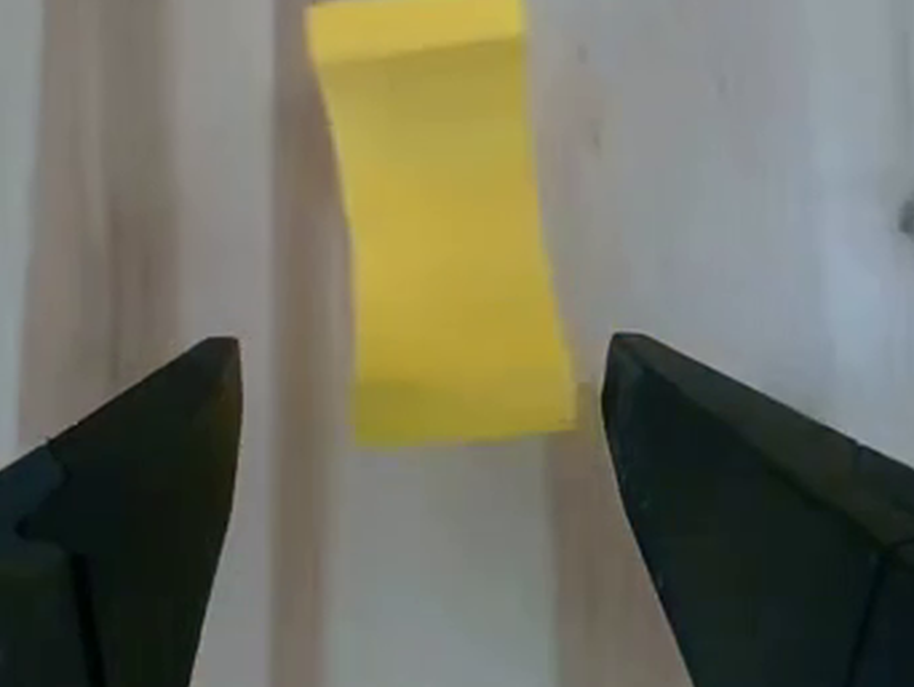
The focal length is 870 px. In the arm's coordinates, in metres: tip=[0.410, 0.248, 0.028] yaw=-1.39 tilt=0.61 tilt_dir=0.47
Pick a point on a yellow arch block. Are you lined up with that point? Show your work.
Yellow arch block: pixel (439, 209)
Where the gripper would land if it went straight down: (431, 378)
Gap right in the picture: about 0.001 m
Gap up in the picture: about 0.024 m
Picture right, in the arm's axes = (cos(yaw), sin(yaw)) = (cos(-1.39), sin(-1.39)) = (0.180, -0.984)
Picture up, in the arm's axes = (-sin(yaw), cos(yaw)) = (0.984, 0.180)
Move = gap right * picture right + gap up * picture up = 0.001 * (0.180, -0.984) + 0.024 * (0.984, 0.180) = (0.024, 0.003) m
New position = tip + move = (0.410, 0.248) + (0.024, 0.003) = (0.434, 0.251) m
Length of the move = sqrt(0.024^2 + 0.003^2) = 0.024 m
Lined up (within 0.02 m)? 0.024 >= 0.02, so no
